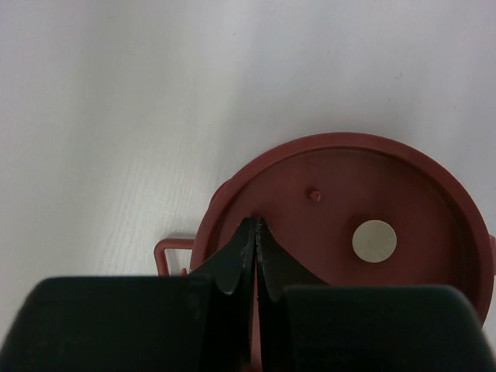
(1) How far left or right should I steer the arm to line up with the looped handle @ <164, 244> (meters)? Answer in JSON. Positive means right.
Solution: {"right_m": -0.063}
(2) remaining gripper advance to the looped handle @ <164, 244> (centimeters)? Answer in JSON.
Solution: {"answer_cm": 2.4}
